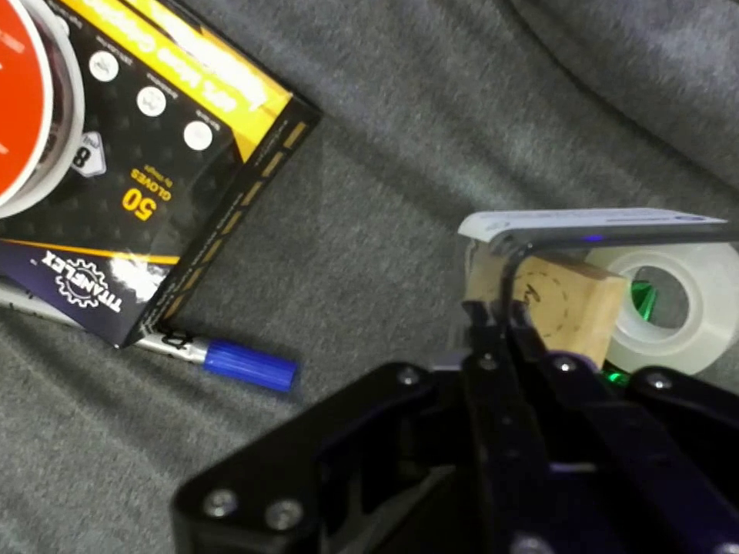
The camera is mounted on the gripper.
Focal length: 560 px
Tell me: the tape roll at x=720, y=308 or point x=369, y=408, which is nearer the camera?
Point x=369, y=408.

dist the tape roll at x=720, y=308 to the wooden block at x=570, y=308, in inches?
They're about 2.3 inches apart.

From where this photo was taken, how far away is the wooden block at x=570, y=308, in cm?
19.9 centimetres or so.

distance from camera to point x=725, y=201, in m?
The camera is 0.272 metres from point x=725, y=201.

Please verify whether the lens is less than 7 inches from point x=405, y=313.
No.

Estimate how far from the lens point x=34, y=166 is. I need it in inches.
7.9 inches or so.

